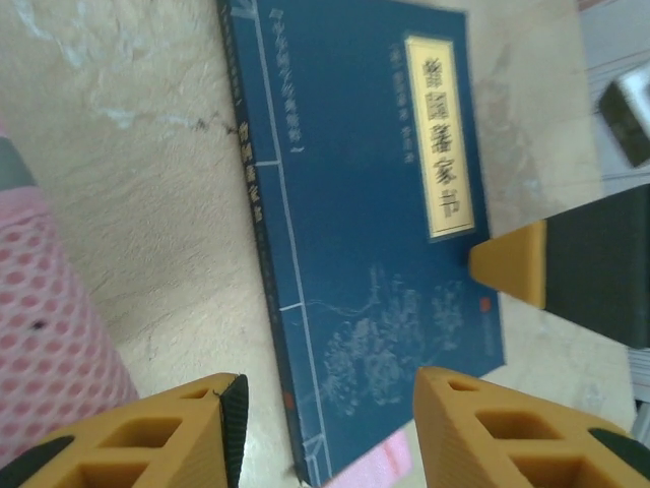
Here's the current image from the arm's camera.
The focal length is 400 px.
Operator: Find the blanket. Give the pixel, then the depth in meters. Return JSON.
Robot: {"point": null, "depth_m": null}
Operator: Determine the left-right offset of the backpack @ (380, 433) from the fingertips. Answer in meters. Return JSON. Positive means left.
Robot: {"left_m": null}
